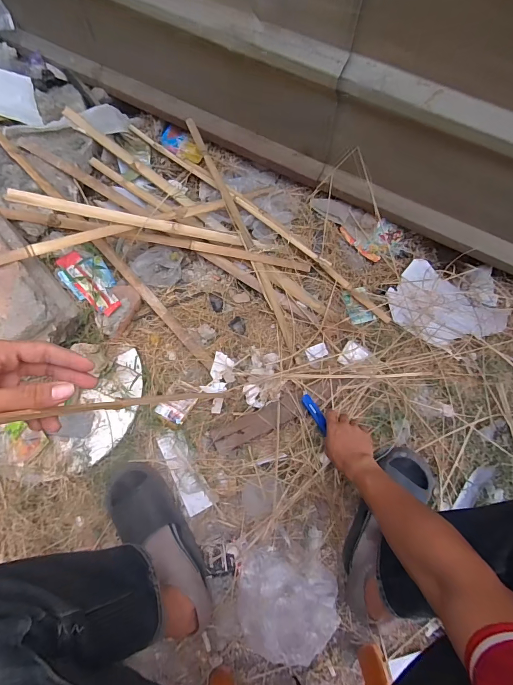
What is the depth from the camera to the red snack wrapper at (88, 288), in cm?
86.4
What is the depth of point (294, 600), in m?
0.63
